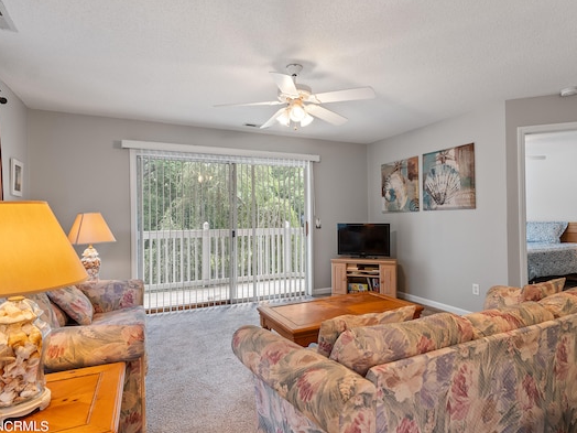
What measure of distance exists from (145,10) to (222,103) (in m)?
1.58

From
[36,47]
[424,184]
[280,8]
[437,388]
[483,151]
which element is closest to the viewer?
[437,388]

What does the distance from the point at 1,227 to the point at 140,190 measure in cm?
330

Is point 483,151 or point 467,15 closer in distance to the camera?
point 467,15

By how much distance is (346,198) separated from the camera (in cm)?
540

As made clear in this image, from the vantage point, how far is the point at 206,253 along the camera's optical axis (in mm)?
4521

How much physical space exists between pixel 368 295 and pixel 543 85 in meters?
2.46

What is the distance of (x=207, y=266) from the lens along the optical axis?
454 centimetres

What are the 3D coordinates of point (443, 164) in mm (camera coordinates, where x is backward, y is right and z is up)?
(-4116, 1897, 633)

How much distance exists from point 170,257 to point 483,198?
371cm

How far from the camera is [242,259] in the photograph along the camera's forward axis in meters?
4.72

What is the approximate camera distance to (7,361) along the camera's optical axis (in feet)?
3.70

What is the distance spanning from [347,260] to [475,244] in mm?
1647

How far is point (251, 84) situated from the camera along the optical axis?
9.87 feet

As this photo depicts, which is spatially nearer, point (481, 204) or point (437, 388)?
point (437, 388)

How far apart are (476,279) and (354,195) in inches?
88.3

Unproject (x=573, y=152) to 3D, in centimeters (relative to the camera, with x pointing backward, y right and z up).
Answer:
(-592, 511, 114)

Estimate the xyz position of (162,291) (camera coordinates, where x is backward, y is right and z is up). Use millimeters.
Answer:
(-4331, -1547, -923)

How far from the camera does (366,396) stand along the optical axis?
1057 millimetres

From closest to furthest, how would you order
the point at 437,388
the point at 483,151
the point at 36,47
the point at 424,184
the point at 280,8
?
the point at 437,388 < the point at 280,8 < the point at 36,47 < the point at 483,151 < the point at 424,184

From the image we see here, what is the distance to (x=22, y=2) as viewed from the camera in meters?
1.91

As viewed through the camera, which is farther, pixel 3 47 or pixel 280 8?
pixel 3 47

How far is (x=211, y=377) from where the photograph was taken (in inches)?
104
